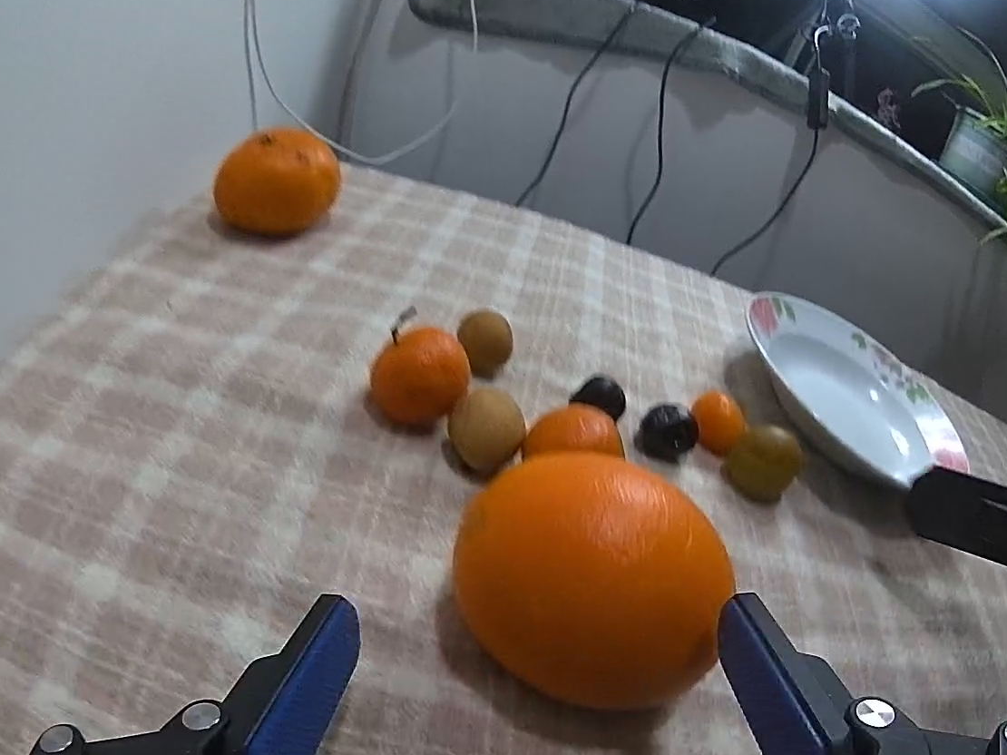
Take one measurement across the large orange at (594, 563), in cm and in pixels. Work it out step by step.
Actual size ~ 6.0 cm
Opposite edges: (560, 699), (622, 459)
Size in the image = sqrt((622 - 560)**2 + (699 - 459)**2) = 248 px
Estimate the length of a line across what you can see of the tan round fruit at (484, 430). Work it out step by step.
Actual size ~ 2.6 cm
Opposite edges: (459, 456), (514, 401)
Size in the image = sqrt((514 - 459)**2 + (456 - 401)**2) = 78 px
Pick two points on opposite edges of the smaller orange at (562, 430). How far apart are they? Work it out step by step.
Actual size ~ 2.9 cm
Opposite edges: (528, 432), (617, 429)
Size in the image = sqrt((617 - 528)**2 + (432 - 429)**2) = 89 px
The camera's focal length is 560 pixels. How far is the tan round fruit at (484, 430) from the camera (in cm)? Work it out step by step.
Depth = focal length * actual size / size in the image = 560 * 2.6 / 78 = 18.7 cm
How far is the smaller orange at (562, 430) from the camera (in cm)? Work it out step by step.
Depth = focal length * actual size / size in the image = 560 * 2.9 / 89 = 18.2 cm
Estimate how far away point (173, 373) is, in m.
0.177
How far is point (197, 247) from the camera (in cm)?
24.0
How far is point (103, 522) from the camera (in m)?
0.129
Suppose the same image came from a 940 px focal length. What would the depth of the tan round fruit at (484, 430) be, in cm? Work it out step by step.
Depth = focal length * actual size / size in the image = 940 * 2.6 / 78 = 31.3 cm
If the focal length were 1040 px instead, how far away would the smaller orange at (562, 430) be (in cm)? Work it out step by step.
Depth = focal length * actual size / size in the image = 1040 * 2.9 / 89 = 33.9 cm
